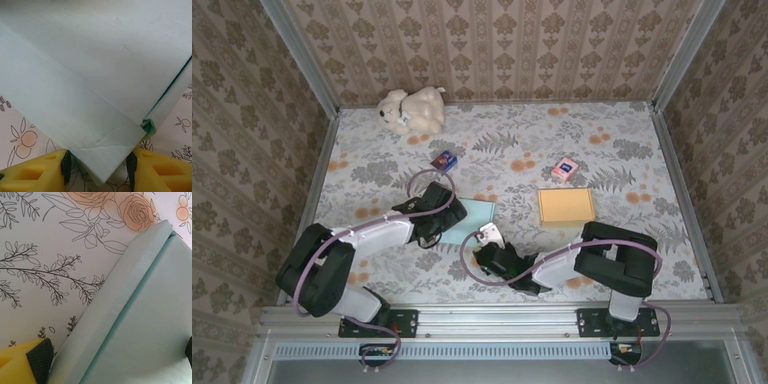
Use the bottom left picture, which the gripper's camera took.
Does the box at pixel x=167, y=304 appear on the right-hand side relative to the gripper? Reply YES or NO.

YES

